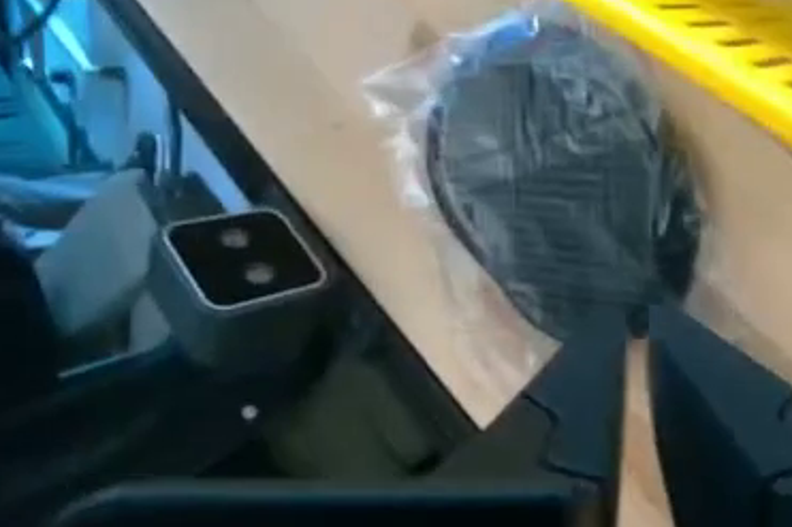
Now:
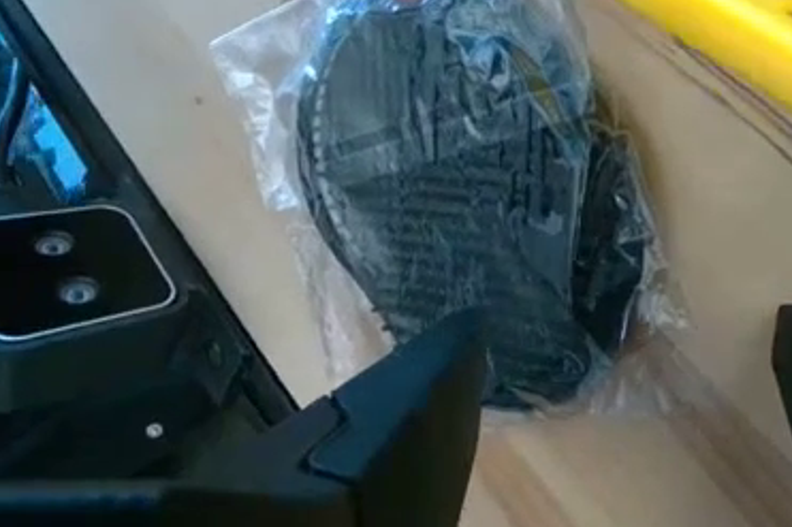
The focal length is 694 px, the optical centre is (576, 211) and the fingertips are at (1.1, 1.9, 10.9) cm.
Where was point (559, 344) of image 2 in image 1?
[643, 295]
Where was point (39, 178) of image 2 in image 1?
[201, 185]
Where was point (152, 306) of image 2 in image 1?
[309, 285]
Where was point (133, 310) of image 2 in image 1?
[297, 288]
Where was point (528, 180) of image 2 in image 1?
[616, 179]
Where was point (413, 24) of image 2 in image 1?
[524, 69]
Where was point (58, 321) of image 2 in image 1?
[249, 295]
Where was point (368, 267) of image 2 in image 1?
[489, 248]
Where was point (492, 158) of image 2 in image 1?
[588, 165]
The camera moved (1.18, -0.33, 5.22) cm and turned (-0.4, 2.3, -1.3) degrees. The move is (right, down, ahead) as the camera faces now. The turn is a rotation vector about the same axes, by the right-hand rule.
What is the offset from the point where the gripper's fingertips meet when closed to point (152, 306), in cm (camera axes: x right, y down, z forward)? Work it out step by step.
Match in image 1: (309, 285)
Lens distortion: small
Corrected for the turn = (309, 285) rotated by (0.4, -2.3, 1.3) degrees = (275, 275)
Parallax in x = 275 - 152 = 123 px
Pixels from centre = 275 - 576 = -301 px
Depth = (focal length × move right - pixels from centre × move ahead) / parallax = (694 × 1.18 - (-301) × 5.22) / 123 = (818.92 - (-1571.22)) / 123 = 2390.14 / 123 = 19.4 cm
Right of the camera ≈ -12.0 cm
Down from the camera ≈ 2.7 cm
Offset = (right, down, depth) - fingertips = (-12.0, 2.7, 19.4) - (1.1, 1.9, 10.9) = (-13.1, 0.8, 8.5) cm
Between the fingers? no
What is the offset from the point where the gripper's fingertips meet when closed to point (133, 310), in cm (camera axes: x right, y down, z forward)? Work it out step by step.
Match in image 1: (297, 288)
Lens distortion: small
Corrected for the turn = (297, 288) rotated by (0.4, -2.3, 1.3) degrees = (263, 278)
Parallax in x = 263 - 133 = 130 px
Pixels from centre = 263 - 576 = -313 px
Depth = (focal length × move right - pixels from centre × move ahead) / parallax = (694 × 1.18 - (-313) × 5.22) / 130 = (818.92 - (-1633.86)) / 130 = 2452.78 / 130 = 18.9 cm
Right of the camera ≈ -12.3 cm
Down from the camera ≈ 2.7 cm
Offset = (right, down, depth) - fingertips = (-12.3, 2.7, 18.9) - (1.1, 1.9, 10.9) = (-13.4, 0.8, 8.0) cm
Between the fingers? no
